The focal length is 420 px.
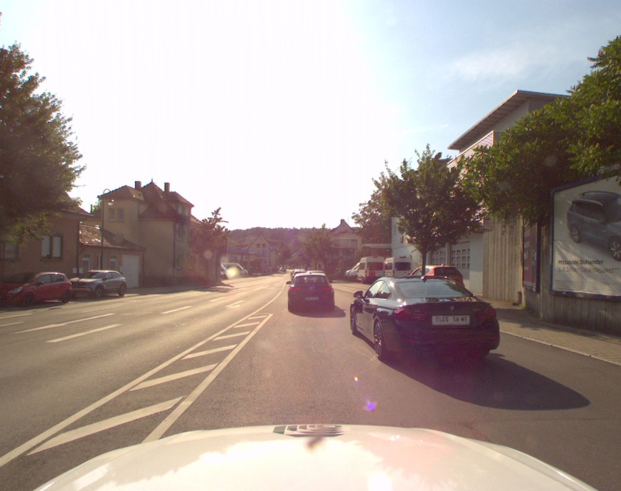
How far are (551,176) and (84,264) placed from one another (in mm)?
26701

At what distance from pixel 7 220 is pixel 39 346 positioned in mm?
12037

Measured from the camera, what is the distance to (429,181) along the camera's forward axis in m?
18.0

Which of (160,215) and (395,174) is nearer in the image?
(395,174)

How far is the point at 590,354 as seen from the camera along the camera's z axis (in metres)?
7.04

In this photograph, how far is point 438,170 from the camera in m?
18.6

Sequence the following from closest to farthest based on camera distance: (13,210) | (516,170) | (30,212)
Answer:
(516,170) < (13,210) < (30,212)

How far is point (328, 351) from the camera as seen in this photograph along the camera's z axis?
301 inches

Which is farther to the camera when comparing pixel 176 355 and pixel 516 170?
pixel 516 170

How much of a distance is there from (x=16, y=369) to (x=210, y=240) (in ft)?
115

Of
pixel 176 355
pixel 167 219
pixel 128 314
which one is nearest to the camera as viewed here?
pixel 176 355

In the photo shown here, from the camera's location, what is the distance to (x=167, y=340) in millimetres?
9032

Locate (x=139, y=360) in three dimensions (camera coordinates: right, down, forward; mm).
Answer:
(-2971, 1975, 7106)

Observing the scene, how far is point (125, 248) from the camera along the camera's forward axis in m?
31.4

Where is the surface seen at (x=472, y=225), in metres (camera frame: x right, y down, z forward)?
(7.41, -0.89, 19.53)

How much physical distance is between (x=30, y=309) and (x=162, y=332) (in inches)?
426

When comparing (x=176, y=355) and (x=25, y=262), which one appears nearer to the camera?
(x=176, y=355)

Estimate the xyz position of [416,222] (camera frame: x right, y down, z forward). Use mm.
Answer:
(4571, -954, 18456)

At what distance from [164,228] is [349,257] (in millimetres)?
25616

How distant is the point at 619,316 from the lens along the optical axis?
8977mm

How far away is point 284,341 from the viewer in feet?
29.5

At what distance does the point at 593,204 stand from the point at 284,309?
34.7ft

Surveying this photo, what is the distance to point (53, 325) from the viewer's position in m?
11.9
